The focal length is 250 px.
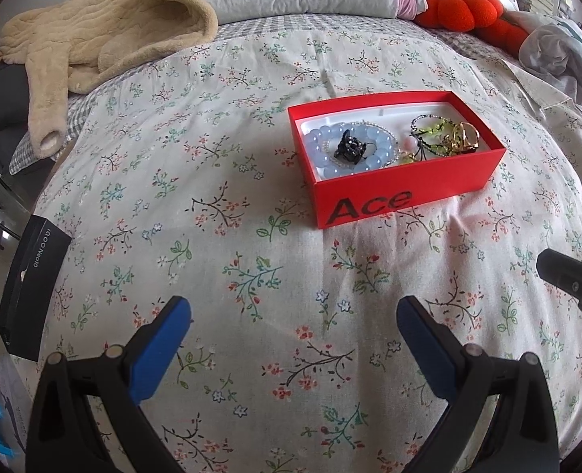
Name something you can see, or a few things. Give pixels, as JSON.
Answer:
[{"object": "black box", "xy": [30, 290]}, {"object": "beige fleece garment", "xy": [101, 29]}, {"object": "pale blue bead bracelet", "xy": [351, 165]}]

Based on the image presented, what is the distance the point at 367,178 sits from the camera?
0.491ft

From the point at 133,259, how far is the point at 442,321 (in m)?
0.262

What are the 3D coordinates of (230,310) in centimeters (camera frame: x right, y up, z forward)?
(-4.4, -5.5, 17.4)

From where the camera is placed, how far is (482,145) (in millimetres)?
162

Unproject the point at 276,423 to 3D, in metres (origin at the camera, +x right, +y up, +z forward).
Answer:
(-0.009, -0.123, 0.127)

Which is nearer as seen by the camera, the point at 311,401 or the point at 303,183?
the point at 311,401

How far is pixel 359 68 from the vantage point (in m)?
0.334

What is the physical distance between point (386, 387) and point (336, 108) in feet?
0.737

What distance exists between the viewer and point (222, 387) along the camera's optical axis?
142 mm

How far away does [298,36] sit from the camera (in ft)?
1.117

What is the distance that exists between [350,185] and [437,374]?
0.121 meters

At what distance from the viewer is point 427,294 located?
0.157 meters

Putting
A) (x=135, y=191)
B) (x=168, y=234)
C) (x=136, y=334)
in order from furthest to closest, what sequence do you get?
(x=135, y=191)
(x=168, y=234)
(x=136, y=334)

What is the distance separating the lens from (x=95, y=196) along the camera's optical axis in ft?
0.806

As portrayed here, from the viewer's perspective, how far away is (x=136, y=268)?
193mm

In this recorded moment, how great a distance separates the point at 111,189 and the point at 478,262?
39.6 centimetres

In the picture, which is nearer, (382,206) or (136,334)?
(136,334)
